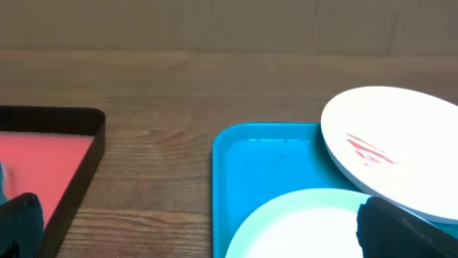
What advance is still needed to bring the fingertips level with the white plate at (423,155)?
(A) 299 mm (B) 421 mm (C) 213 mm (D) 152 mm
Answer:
C
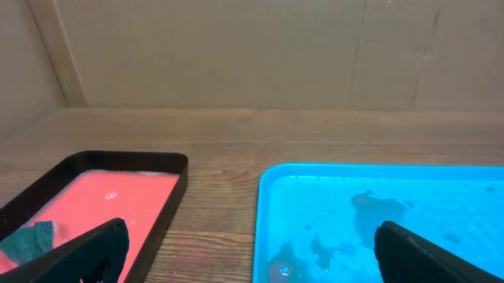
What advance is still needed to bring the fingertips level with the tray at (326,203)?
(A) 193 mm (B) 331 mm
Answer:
A
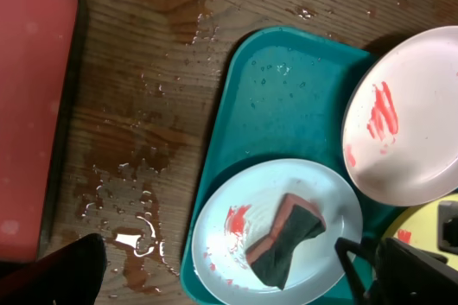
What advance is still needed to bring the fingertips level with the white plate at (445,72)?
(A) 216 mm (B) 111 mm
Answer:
A
